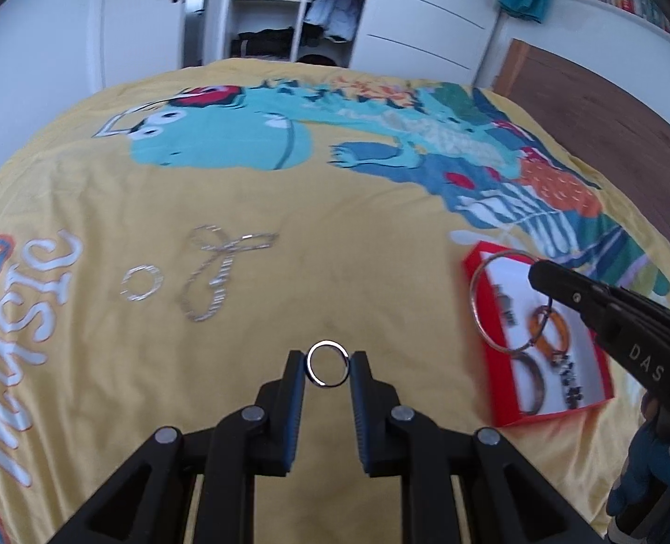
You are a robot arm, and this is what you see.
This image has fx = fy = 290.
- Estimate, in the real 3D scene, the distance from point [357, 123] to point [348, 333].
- Around 464 mm.
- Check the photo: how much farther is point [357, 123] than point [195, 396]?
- Around 356 mm.
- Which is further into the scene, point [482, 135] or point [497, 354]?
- Point [482, 135].
